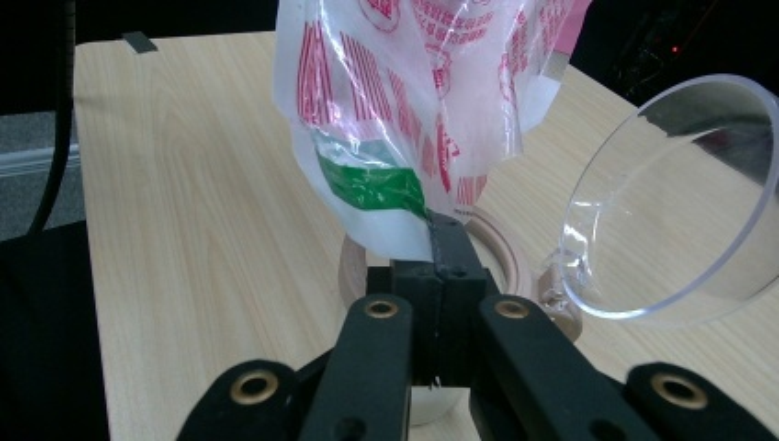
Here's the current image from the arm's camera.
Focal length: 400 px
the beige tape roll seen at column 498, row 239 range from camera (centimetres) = 17.9
